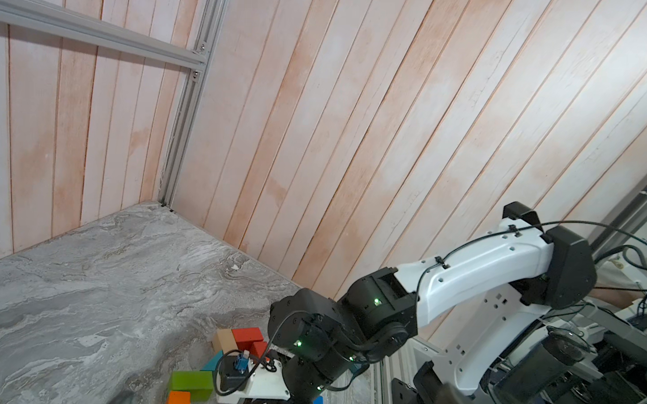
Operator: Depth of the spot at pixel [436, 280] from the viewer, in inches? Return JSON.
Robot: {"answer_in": 15.2}
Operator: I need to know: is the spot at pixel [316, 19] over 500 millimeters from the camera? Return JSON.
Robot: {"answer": true}
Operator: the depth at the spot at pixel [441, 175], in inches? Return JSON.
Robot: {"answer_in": 30.7}
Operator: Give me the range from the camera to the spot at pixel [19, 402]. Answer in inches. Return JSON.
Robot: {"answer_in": 11.8}
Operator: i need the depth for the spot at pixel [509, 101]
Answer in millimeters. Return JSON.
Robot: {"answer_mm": 731}
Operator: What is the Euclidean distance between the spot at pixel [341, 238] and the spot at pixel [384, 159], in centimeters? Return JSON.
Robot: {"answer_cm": 22.5}
